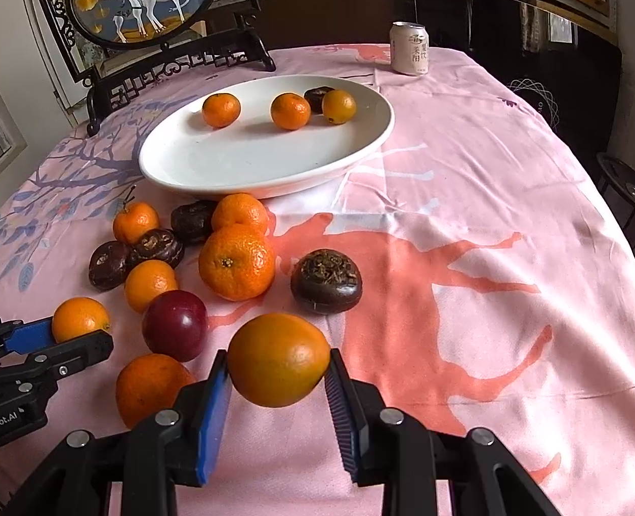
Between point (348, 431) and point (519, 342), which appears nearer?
point (348, 431)

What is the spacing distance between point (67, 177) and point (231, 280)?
0.412 metres

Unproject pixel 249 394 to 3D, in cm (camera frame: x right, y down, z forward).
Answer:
(-2.3, 4.8, 10.1)

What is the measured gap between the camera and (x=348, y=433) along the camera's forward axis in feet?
0.244

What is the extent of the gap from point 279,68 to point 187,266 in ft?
1.548

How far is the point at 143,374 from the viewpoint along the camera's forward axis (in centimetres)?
12.0

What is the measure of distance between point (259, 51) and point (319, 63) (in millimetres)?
120

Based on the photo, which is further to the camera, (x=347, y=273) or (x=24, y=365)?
(x=347, y=273)

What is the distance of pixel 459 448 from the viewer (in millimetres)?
69

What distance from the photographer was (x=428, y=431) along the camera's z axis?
68mm

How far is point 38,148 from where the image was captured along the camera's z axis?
926 millimetres

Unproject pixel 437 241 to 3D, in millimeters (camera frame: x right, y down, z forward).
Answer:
(81, -12, 198)

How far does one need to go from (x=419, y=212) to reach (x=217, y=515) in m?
0.228

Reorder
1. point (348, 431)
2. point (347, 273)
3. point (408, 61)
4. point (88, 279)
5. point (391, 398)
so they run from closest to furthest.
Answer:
1. point (348, 431)
2. point (391, 398)
3. point (347, 273)
4. point (88, 279)
5. point (408, 61)

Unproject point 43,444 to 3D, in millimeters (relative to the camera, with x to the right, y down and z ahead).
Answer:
(-177, 121, 115)

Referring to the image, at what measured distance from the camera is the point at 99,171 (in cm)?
34.0

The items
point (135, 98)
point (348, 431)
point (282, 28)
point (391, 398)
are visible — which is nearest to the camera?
point (348, 431)

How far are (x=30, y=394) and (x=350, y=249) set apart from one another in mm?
194

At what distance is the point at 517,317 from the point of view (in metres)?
0.156

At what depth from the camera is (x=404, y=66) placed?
432 millimetres

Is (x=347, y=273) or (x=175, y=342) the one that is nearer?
(x=175, y=342)

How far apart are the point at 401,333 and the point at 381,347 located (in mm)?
14

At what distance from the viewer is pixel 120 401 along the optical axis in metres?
0.114
